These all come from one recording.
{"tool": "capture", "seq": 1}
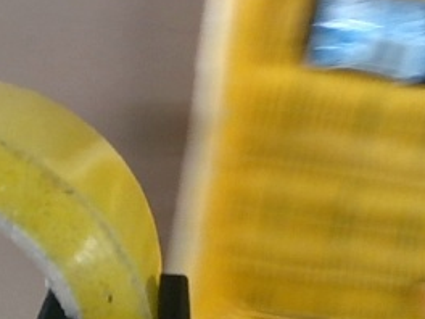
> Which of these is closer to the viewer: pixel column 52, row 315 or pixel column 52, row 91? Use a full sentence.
Between pixel column 52, row 315 and pixel column 52, row 91, the one more in the foreground is pixel column 52, row 315.
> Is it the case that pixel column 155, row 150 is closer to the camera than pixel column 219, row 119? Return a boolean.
false
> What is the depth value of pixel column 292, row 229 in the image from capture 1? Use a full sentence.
The scene depth at pixel column 292, row 229 in the image from capture 1 is 414 millimeters.
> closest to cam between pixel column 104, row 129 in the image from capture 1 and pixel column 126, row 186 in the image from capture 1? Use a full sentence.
Of pixel column 126, row 186 in the image from capture 1 and pixel column 104, row 129 in the image from capture 1, the one nearer the lens is pixel column 126, row 186 in the image from capture 1.
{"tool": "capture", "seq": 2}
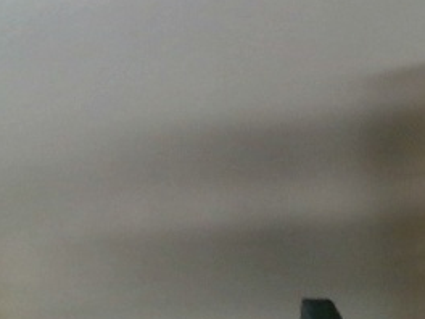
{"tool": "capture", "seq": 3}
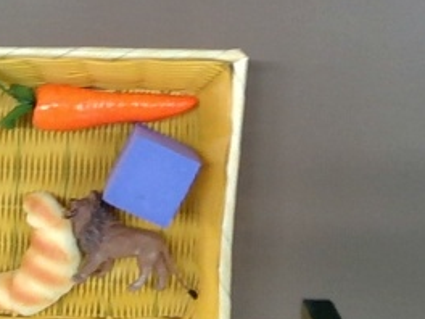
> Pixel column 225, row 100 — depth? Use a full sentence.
Pixel column 225, row 100 has a depth from the camera of 519 millimeters.
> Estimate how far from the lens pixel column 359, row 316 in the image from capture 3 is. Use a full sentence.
Pixel column 359, row 316 in the image from capture 3 appears at a camera distance of 621 millimeters.
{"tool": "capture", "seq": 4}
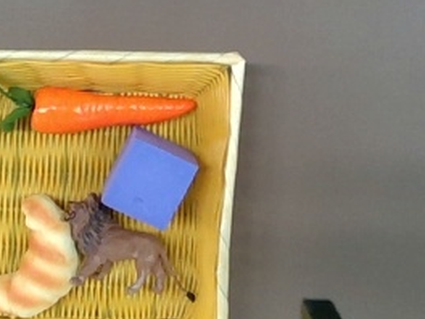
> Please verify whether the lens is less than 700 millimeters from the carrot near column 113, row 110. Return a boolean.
true
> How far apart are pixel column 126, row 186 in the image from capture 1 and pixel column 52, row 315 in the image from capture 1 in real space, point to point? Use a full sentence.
Pixel column 52, row 315 in the image from capture 1 lies at a distance from pixel column 126, row 186 in the image from capture 1 of about 39 millimeters.
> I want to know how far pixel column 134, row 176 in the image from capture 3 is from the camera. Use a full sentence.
The distance between the lens and pixel column 134, row 176 in the image from capture 3 is 515 millimeters.
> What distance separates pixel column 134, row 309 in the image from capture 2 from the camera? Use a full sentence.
The distance between the lens and pixel column 134, row 309 in the image from capture 2 is 355 millimeters.
